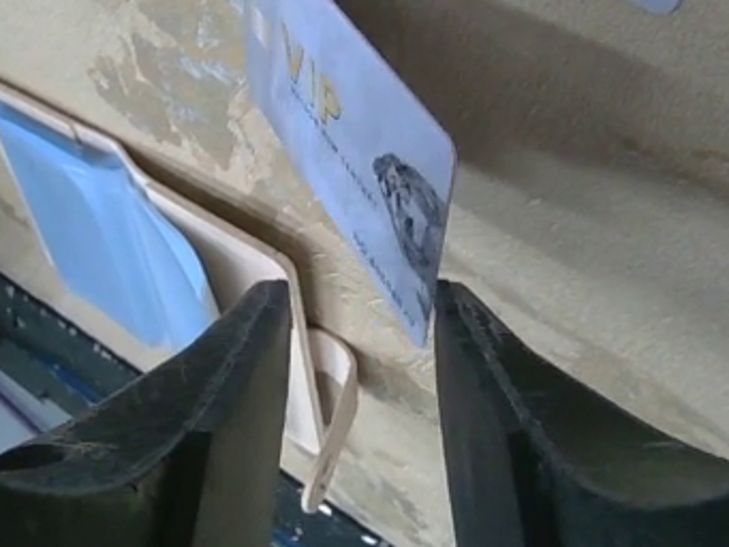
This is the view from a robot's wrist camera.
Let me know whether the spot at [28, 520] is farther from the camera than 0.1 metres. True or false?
False
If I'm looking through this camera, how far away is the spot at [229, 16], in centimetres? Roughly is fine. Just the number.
19
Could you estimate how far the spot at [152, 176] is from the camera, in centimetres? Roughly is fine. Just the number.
27
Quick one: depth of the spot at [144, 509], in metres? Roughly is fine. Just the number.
0.05
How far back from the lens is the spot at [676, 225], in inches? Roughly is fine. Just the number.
6
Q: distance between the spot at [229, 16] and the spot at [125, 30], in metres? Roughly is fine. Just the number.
0.05
